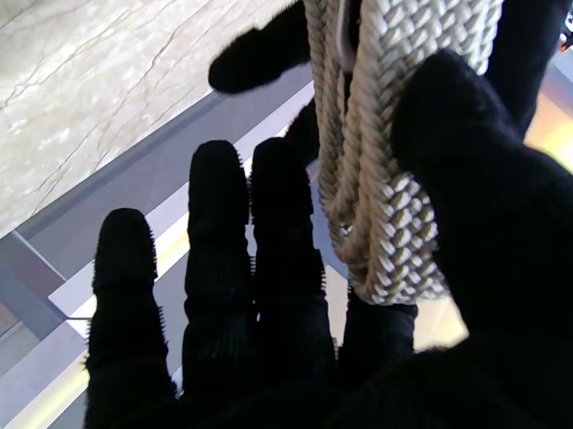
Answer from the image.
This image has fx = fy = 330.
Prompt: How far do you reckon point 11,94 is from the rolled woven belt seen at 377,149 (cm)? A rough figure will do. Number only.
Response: 26

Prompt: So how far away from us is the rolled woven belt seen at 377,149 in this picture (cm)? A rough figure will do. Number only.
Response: 9

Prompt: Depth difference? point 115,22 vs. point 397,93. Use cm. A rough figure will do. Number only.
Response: 16

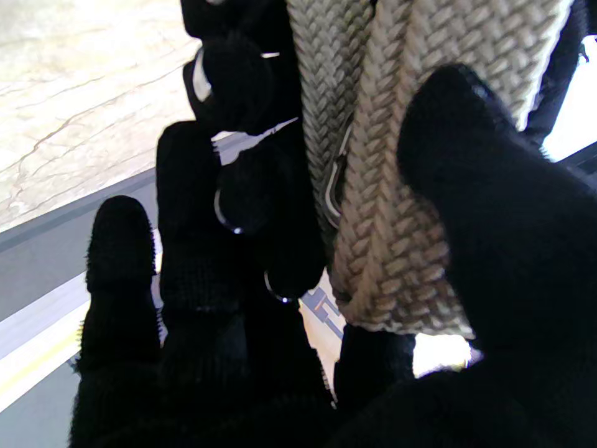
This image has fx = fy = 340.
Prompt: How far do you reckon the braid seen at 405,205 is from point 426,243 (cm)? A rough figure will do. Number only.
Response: 1

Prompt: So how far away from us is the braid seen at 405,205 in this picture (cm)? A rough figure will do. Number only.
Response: 9

